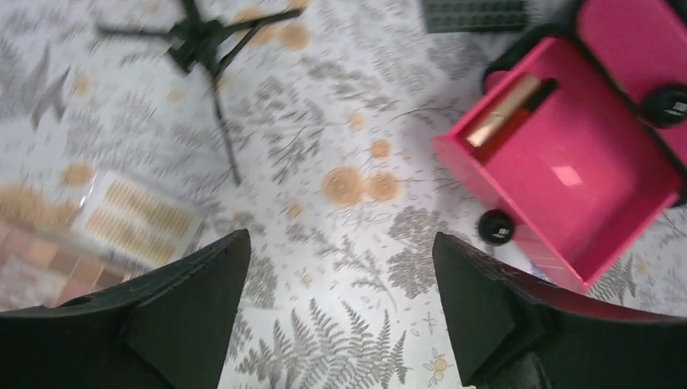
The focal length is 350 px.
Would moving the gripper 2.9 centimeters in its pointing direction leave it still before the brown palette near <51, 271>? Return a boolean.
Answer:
true
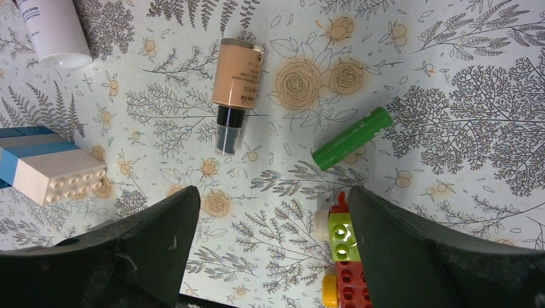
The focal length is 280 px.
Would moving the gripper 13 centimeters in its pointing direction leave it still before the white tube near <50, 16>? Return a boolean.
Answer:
true
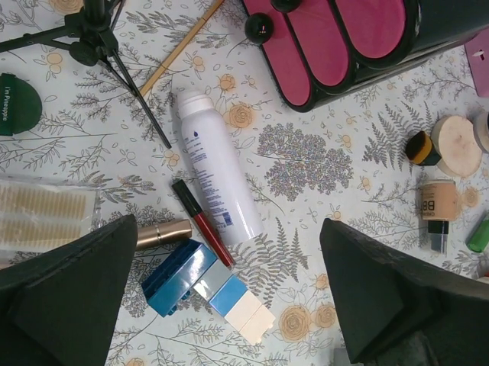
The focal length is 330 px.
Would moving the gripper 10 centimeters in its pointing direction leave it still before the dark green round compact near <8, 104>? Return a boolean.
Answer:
true
